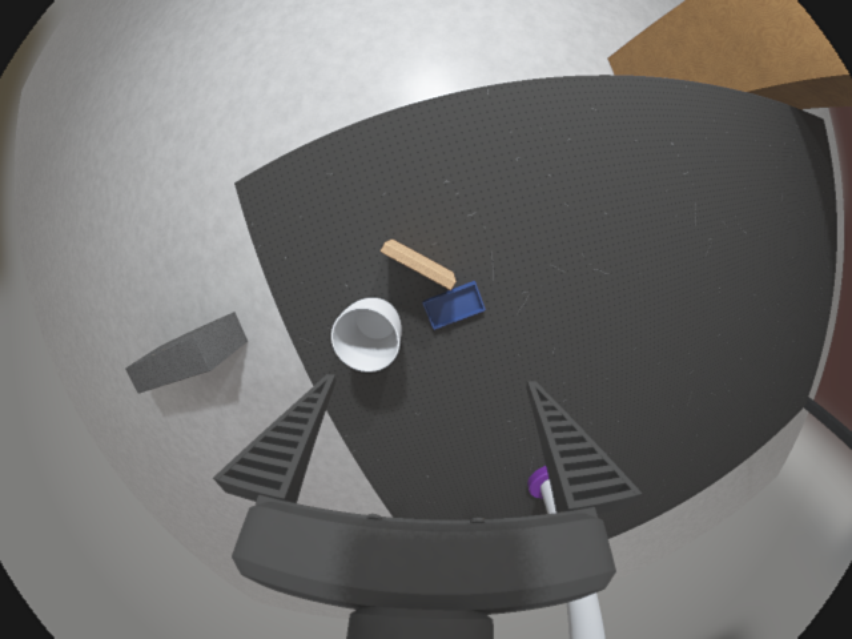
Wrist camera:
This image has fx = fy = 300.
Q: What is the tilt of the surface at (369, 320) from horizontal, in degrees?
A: 0 deg.
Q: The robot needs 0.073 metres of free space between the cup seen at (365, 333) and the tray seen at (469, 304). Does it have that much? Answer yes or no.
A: No.
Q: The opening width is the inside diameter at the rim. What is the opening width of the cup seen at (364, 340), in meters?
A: 0.078 metres.
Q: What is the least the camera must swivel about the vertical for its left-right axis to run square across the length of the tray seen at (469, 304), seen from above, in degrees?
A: 63 deg.
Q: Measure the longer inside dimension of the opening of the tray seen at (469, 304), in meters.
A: 0.071 metres.
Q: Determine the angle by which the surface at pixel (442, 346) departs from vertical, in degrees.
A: 90 deg.
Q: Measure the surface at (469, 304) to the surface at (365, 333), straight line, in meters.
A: 0.151 metres.
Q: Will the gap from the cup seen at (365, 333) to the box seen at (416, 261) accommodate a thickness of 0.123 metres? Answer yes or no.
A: No.
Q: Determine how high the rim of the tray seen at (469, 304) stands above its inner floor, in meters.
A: 0.008 metres.
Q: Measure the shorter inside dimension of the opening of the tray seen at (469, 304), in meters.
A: 0.037 metres.
